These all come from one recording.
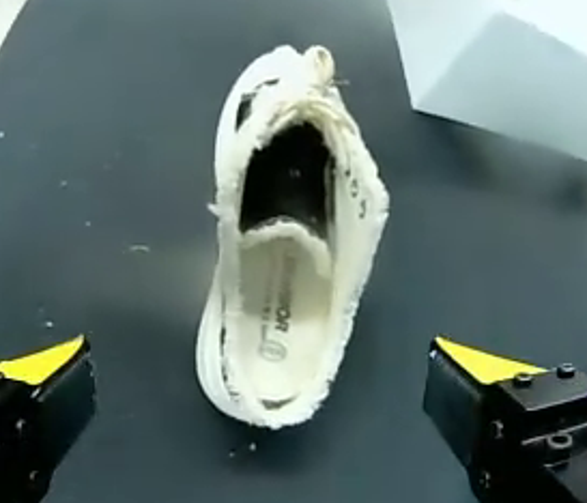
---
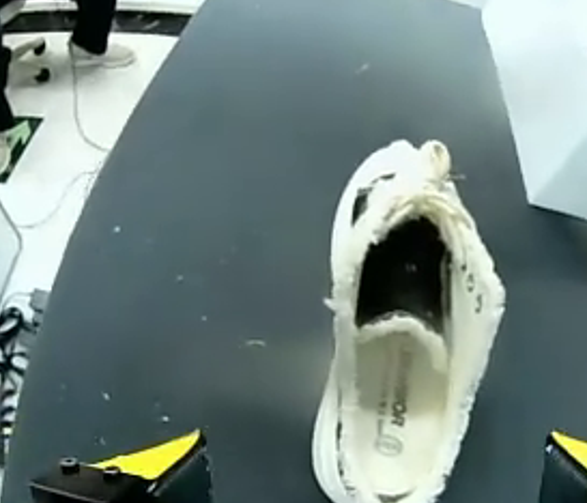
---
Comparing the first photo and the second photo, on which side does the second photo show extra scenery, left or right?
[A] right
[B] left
B

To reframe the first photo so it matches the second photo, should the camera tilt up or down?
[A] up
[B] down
A

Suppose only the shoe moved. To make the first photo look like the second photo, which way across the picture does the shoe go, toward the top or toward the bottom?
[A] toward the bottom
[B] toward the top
A

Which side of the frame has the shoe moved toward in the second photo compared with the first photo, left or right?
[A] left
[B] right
B

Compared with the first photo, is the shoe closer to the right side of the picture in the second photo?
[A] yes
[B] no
A

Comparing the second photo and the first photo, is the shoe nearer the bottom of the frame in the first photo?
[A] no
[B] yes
A

